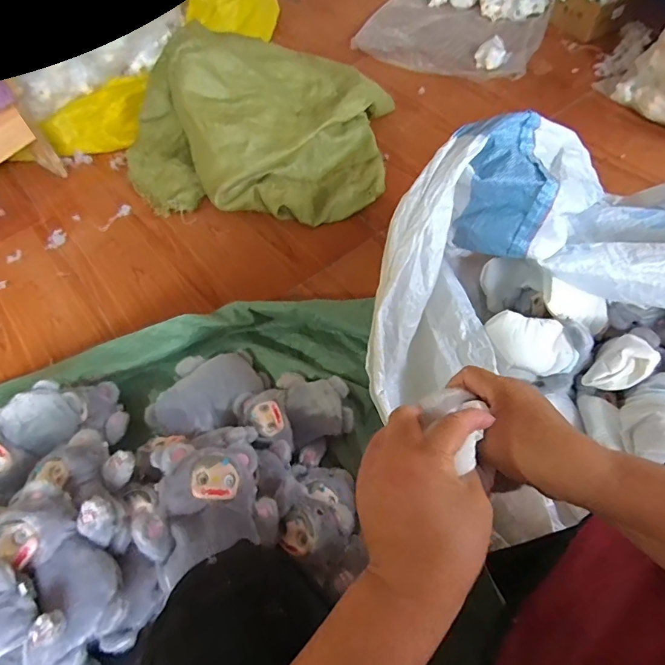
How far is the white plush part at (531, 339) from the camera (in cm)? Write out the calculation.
Endpoints: (487, 336), (579, 354)
Actual span ≈ 15.2 cm
Span in pixels = √((579 - 487)² + (354 - 336)²) = 94 px
Focal length ≈ 440 px
Depth = focal length · actual span / span in pixels = 440 · 15.2 / 94 = 71.1 cm
